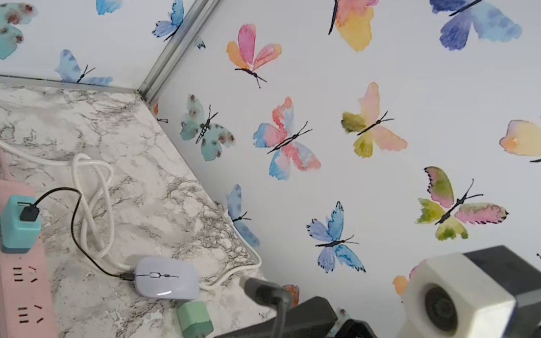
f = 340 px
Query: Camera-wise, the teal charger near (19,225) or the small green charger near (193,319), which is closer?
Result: the teal charger
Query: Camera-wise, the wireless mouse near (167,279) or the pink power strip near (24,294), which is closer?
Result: the pink power strip
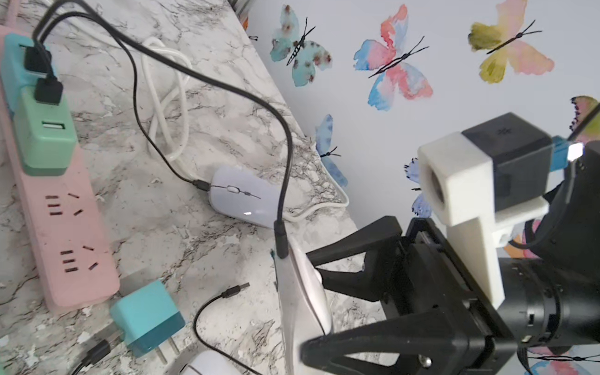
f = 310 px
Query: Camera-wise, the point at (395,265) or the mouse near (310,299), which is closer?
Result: the mouse near (310,299)
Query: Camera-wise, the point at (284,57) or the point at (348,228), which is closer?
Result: the point at (348,228)
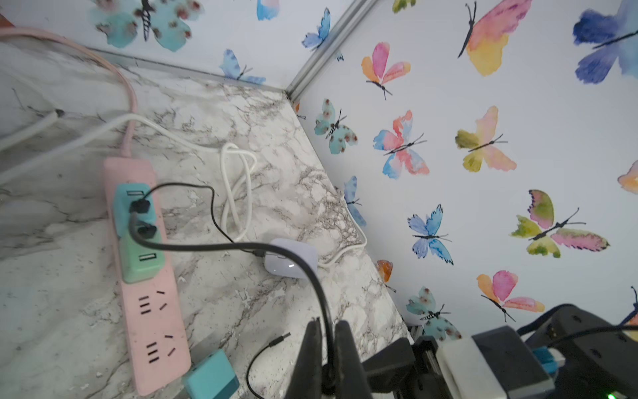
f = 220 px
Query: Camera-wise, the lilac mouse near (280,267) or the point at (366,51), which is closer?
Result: the lilac mouse near (280,267)
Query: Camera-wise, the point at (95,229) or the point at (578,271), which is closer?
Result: the point at (95,229)
